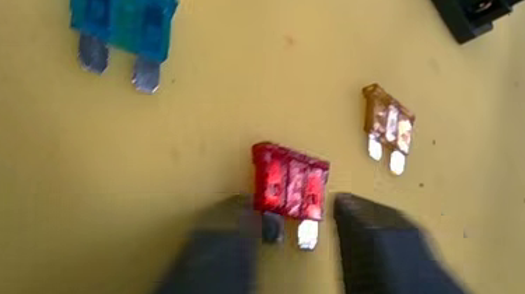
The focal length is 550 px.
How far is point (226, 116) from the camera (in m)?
0.109
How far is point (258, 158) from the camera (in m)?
0.107
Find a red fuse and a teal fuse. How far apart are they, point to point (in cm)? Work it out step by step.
Red fuse: at (290, 178), depth ≈ 10.9 cm
Teal fuse: at (122, 10), depth ≈ 9.3 cm
Offset across the image ≈ 4.1 cm
Depth offset = 10.9 - 9.3 = 1.6 cm
Total distance = √(offset across the image² + depth offset²) = √(4.1² + 1.6²) = 4.4 cm
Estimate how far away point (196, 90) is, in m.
0.105
